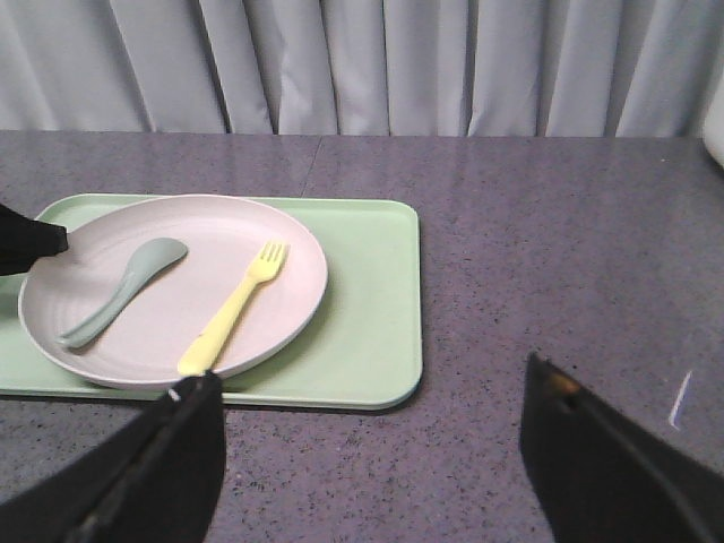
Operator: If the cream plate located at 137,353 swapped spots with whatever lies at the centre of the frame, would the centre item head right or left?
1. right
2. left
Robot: 2
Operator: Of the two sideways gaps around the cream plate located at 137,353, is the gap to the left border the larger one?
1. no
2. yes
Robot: 1
